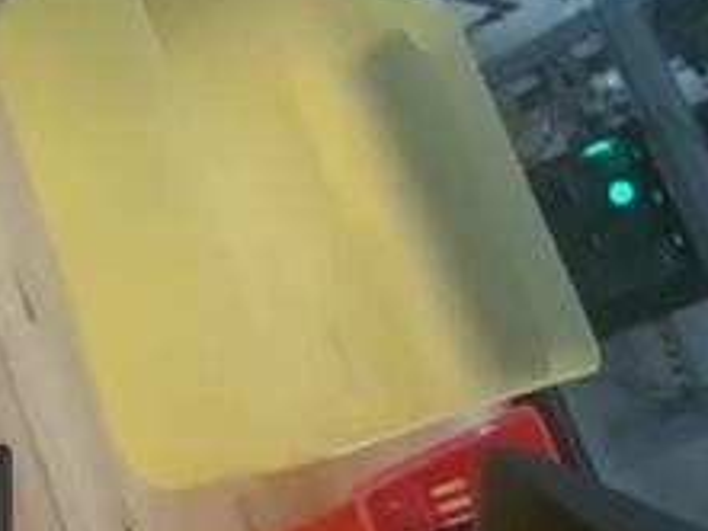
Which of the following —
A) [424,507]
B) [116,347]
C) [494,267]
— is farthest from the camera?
[494,267]

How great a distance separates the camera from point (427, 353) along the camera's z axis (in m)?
0.49

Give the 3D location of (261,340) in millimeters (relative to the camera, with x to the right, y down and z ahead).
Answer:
(-26, 20, 279)

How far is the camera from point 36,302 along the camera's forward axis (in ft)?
0.99

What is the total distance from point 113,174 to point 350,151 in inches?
8.97

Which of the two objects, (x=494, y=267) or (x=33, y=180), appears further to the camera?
(x=494, y=267)

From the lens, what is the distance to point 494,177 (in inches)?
19.54

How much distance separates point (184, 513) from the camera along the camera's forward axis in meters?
0.32

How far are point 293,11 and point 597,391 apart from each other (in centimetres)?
280.7

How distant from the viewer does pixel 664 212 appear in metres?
2.78

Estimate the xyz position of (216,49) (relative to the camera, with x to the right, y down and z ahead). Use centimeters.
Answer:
(-5.9, -9.1, 43.9)

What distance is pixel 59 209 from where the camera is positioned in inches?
12.32

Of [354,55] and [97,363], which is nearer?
[97,363]

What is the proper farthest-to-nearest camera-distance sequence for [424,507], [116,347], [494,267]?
[494,267], [424,507], [116,347]

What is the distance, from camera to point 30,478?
273mm

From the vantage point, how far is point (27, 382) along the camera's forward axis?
11.27 inches

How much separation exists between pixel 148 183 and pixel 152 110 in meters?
0.02

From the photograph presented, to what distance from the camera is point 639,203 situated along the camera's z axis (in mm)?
2799

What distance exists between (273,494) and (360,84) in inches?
9.03

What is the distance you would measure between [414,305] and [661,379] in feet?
9.27

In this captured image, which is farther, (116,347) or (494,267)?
(494,267)

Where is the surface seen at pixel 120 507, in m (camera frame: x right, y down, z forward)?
(-0.069, 0.071, 0.297)

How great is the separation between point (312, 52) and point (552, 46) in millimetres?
2765
